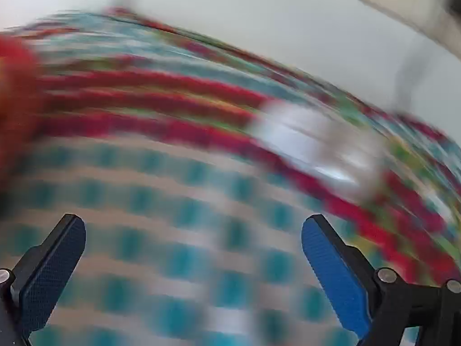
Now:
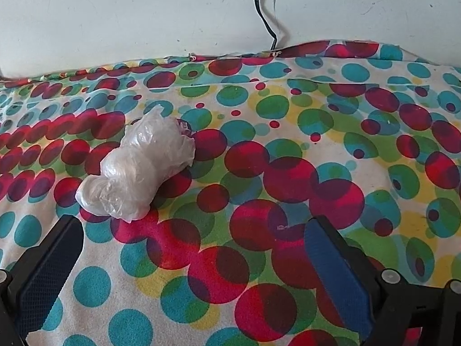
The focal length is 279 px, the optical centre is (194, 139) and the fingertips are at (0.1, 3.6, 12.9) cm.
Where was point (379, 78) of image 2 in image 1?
[447, 162]
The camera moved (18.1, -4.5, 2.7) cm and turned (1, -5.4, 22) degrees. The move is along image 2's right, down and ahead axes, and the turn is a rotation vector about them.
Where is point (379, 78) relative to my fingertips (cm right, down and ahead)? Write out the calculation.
In image 1: (447, 162)
Lens distortion: too large to triangulate
Depth ≈ 18.4 cm
Right of the camera ≈ 14.9 cm
Down from the camera ≈ -4.8 cm
Offset = (right, down, depth) − fingertips = (14.9, -4.8, 18.4) − (0.1, 3.6, 12.9) = (14.8, -8.4, 5.5) cm
Between the fingers? no
